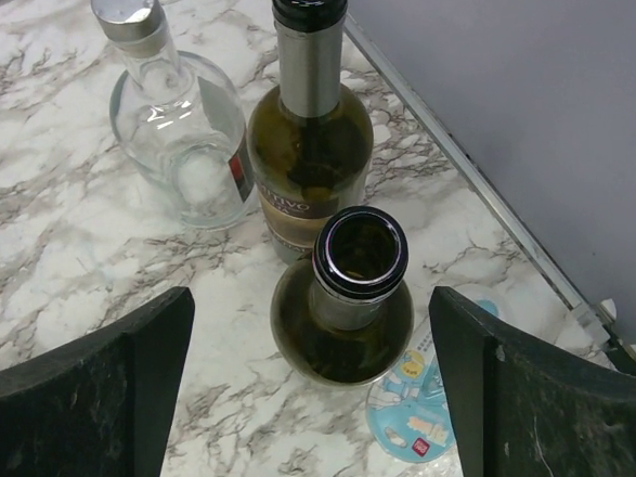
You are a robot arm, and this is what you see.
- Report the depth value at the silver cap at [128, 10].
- I'd say 23.7cm.
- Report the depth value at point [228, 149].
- I'd say 34.1cm.
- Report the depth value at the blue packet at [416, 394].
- I'd say 39.9cm.
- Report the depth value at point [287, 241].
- I'd say 34.9cm.
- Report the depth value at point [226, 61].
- I'd say 51.1cm.
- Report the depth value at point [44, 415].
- I'd say 7.4cm.
